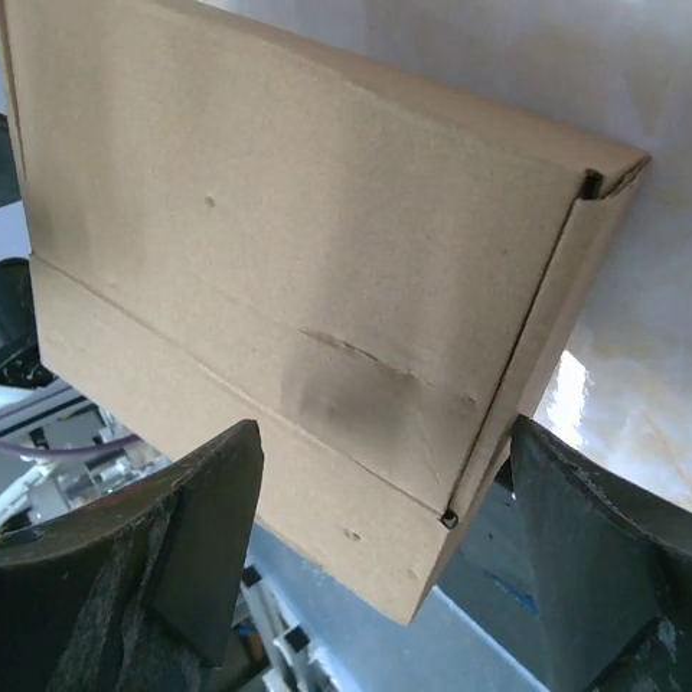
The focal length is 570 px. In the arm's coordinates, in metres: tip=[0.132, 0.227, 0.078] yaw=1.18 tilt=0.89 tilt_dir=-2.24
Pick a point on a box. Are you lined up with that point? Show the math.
Box: pixel (306, 238)
Spot straight below the gripper: (386, 427)
Offset right in the picture ≈ -0.027 m
Offset up in the picture ≈ 0.044 m
Picture right, in the arm's axes = (cos(yaw), sin(yaw)) = (cos(1.18), sin(1.18)) = (0.381, 0.925)
Picture up, in the arm's axes = (-sin(yaw), cos(yaw)) = (-0.925, 0.381)
Move = offset right × picture right + offset up × picture up = -0.027 × (0.381, 0.925) + 0.044 × (-0.925, 0.381) = (-0.051, -0.008) m
New position = tip + move = (0.132, 0.227) + (-0.051, -0.008) = (0.081, 0.219) m
Distance to move = √((-0.051)² + (-0.008)²) = 0.052 m
Lined up (within 0.02 m)? 0.052 ≥ 0.02, so no
